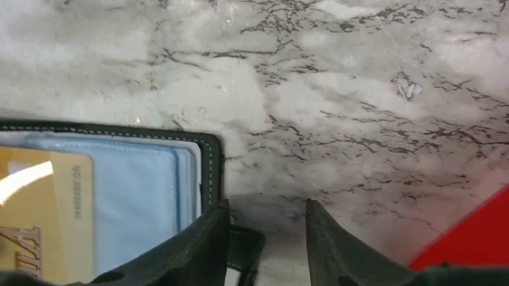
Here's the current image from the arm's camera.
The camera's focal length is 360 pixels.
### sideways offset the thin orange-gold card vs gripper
0.096 m left

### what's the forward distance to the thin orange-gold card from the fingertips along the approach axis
0.006 m

